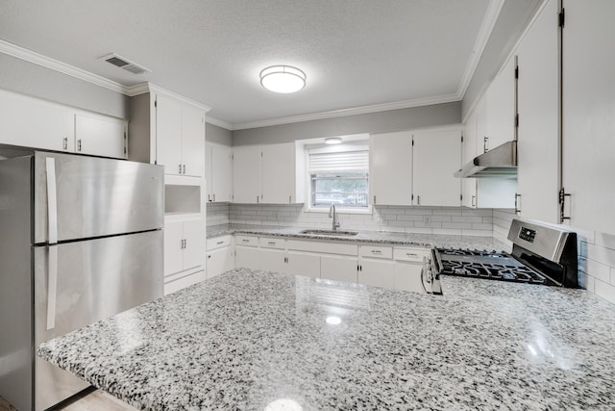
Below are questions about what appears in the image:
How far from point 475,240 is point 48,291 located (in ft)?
12.0

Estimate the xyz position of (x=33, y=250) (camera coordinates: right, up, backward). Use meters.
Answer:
(-1.72, -0.28, -1.74)

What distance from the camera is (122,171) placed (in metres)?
2.22

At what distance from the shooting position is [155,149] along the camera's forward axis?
2773mm

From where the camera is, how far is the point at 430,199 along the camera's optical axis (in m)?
3.16

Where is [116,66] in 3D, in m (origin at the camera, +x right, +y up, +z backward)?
(-1.63, 1.18, -2.37)

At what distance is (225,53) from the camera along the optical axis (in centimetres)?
216

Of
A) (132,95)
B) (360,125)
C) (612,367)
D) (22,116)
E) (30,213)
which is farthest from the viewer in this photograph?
(360,125)

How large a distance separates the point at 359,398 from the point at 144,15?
7.41ft

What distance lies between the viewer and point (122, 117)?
110 inches

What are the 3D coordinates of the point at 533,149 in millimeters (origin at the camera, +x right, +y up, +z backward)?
(969, 239, -1184)

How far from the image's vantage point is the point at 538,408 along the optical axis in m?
0.57

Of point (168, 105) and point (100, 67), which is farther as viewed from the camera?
point (168, 105)

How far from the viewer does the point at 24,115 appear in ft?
7.02

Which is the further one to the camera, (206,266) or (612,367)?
(206,266)

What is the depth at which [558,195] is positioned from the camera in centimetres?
100

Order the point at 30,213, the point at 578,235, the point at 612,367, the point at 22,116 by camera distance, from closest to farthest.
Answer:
1. the point at 612,367
2. the point at 578,235
3. the point at 30,213
4. the point at 22,116

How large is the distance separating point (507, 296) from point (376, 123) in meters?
2.61

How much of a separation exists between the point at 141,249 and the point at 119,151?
113 centimetres

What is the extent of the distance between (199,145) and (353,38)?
2.13m

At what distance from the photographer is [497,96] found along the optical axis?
66.8 inches

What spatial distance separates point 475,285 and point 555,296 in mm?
319
